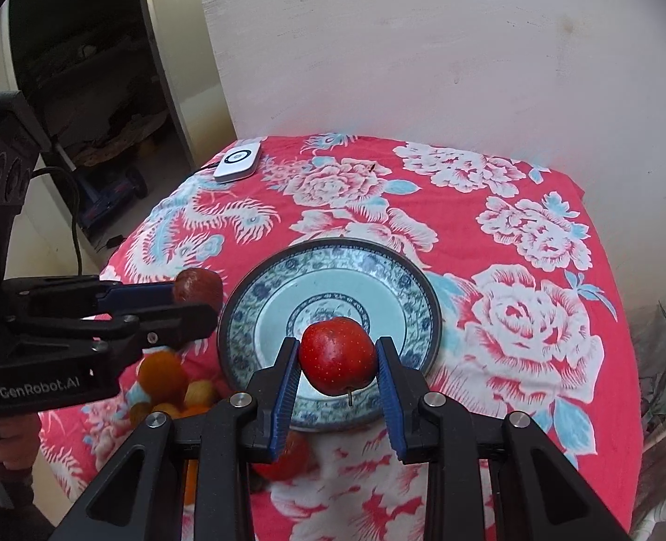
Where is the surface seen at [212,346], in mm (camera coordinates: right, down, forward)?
(-90, 56, 195)

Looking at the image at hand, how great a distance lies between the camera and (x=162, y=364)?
0.161 m

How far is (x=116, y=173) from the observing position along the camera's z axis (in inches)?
70.01

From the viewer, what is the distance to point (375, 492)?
0.118m

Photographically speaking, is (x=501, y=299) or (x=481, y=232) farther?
(x=481, y=232)

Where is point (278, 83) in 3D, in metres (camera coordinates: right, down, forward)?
(-0.086, -0.290, 0.372)

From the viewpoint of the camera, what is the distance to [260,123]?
43.6 centimetres

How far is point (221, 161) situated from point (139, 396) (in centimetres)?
33.8

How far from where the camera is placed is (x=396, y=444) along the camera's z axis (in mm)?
71

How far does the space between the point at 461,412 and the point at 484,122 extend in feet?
1.244

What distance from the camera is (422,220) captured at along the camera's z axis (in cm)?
26.0

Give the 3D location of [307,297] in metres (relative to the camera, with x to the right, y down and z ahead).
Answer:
(-0.019, 0.020, 0.211)

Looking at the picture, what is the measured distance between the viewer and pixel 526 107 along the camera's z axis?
0.879ft

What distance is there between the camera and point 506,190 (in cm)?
28.2

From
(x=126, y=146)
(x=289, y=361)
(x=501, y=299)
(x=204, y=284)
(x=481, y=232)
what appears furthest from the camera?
(x=126, y=146)

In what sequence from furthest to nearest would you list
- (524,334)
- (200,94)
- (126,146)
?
(126,146)
(200,94)
(524,334)

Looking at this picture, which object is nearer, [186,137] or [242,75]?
[242,75]

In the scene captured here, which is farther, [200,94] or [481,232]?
[200,94]

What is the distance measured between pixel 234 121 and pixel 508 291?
496 millimetres

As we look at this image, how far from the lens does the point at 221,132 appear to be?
1405 mm

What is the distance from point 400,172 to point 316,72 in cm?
20.0

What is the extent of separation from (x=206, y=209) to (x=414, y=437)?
33.3cm

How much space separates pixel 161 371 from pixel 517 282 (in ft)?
0.889
